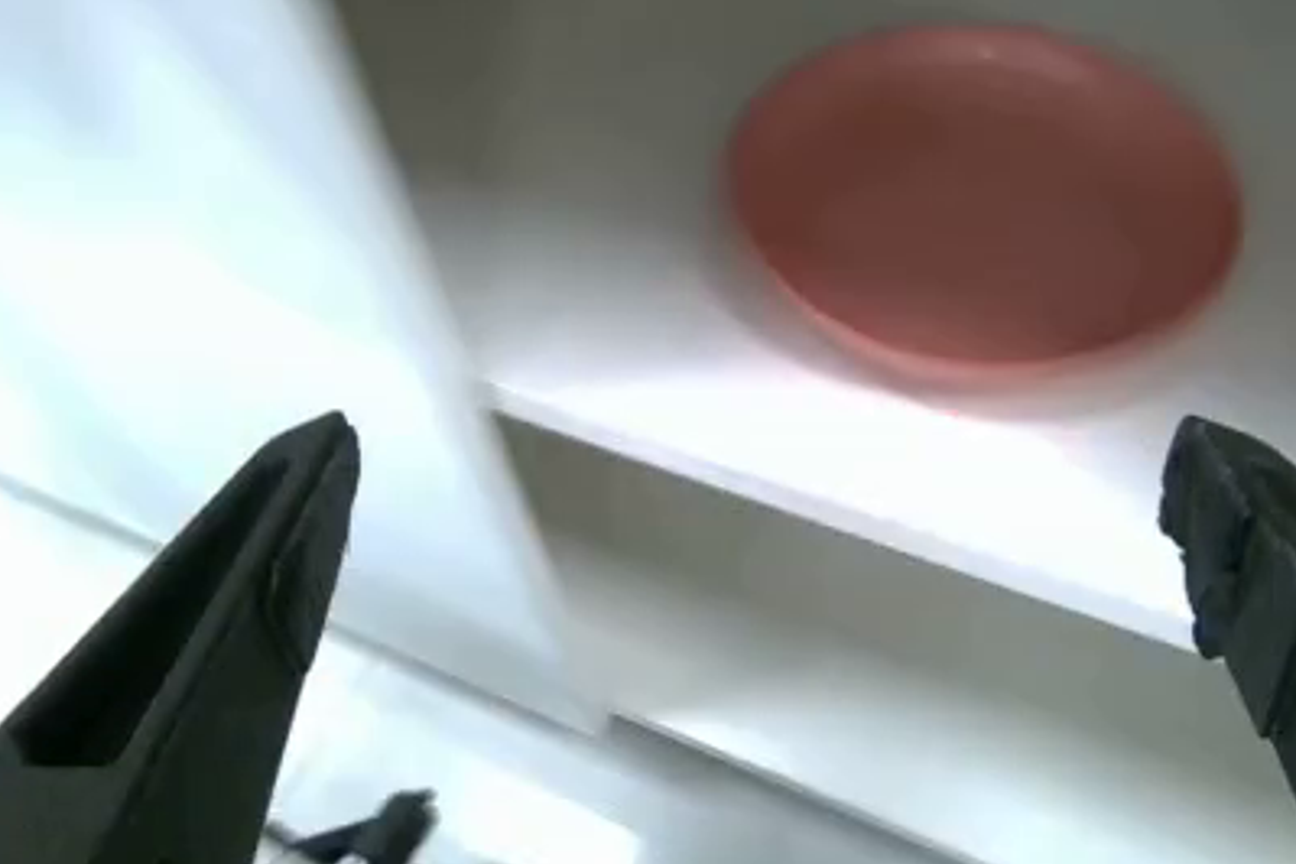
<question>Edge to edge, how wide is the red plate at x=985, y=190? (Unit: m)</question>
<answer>0.162 m</answer>
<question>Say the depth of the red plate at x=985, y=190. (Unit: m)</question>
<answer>0.348 m</answer>
